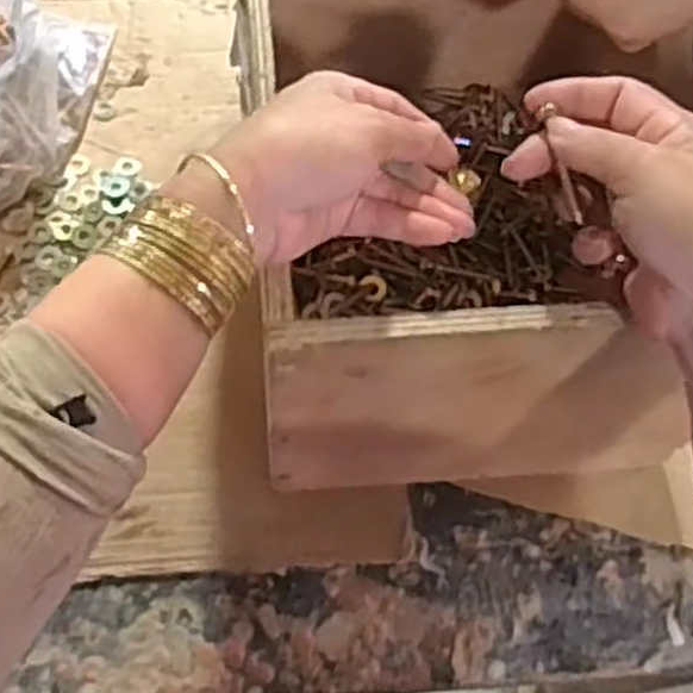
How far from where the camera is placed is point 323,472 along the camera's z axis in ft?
1.90

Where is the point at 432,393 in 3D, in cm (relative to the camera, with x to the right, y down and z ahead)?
(4.2, 2.3, 45.9)

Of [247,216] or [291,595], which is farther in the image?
[291,595]

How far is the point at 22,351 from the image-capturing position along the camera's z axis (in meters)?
0.30

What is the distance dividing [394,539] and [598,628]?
137 mm

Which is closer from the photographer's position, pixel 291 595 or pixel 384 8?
pixel 291 595

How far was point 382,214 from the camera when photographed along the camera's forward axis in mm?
404

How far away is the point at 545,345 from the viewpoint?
1.372 feet

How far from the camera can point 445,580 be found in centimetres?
59.7

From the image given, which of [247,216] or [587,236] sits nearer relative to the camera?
[247,216]

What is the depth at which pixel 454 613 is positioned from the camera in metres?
0.59

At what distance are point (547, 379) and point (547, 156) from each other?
0.371 ft

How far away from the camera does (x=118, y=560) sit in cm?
58.3

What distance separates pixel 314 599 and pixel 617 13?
1.247 feet

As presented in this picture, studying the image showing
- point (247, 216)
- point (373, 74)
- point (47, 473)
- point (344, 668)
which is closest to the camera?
point (47, 473)

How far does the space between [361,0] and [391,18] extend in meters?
0.03

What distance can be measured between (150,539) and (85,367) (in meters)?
0.31

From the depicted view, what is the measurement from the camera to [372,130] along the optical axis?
1.197 feet

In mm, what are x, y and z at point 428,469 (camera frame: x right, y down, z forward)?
(51, 77, 587)

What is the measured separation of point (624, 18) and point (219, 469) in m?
0.36

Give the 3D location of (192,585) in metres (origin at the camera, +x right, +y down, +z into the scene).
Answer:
(-0.098, 0.152, 0.585)

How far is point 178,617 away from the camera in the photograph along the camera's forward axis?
0.58m

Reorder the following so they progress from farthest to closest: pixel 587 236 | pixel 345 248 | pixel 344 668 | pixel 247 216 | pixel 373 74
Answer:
pixel 373 74
pixel 345 248
pixel 344 668
pixel 587 236
pixel 247 216
